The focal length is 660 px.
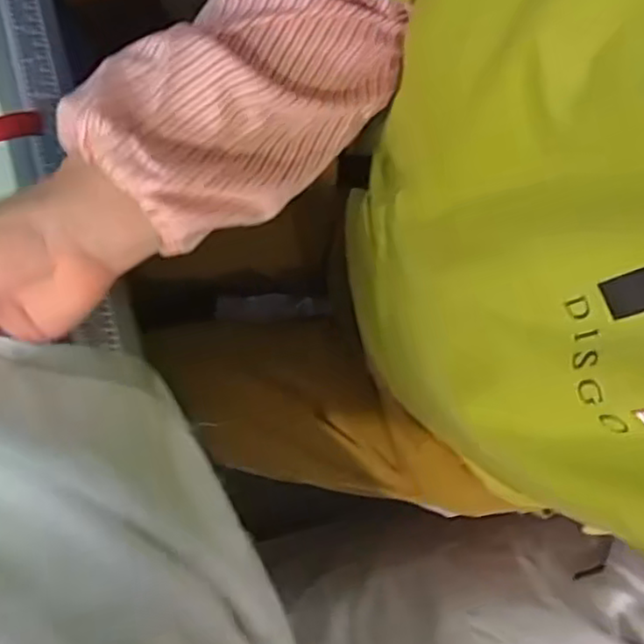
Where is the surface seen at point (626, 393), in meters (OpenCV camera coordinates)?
(0.096, 0.022, 0.218)

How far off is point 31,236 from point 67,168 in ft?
0.125

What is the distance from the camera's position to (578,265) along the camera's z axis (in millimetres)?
235

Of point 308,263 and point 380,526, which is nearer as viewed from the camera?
point 308,263

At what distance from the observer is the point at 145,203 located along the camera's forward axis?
0.979ft

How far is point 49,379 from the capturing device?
1.129ft

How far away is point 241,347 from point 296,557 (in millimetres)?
317

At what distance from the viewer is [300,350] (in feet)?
1.805

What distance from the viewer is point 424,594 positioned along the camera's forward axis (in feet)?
2.115

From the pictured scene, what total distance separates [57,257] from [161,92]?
9.1cm

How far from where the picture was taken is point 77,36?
0.794 metres

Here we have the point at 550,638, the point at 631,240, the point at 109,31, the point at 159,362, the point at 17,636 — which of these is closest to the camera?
the point at 631,240

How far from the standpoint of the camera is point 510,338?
0.882 feet

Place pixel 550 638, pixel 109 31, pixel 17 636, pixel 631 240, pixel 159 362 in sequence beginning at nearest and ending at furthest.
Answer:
pixel 631 240 → pixel 17 636 → pixel 159 362 → pixel 550 638 → pixel 109 31

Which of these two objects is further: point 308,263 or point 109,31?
point 109,31

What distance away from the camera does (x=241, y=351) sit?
54.6 centimetres

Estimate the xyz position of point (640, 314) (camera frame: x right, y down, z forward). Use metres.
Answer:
(0.101, -0.003, 0.219)

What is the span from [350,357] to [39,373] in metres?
0.268

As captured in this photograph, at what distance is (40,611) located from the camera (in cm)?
31.3

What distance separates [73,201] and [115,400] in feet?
0.397

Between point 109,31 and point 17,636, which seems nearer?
point 17,636

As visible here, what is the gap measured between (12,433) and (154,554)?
9.5 centimetres

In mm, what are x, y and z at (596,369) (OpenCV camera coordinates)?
(91, 15, 229)
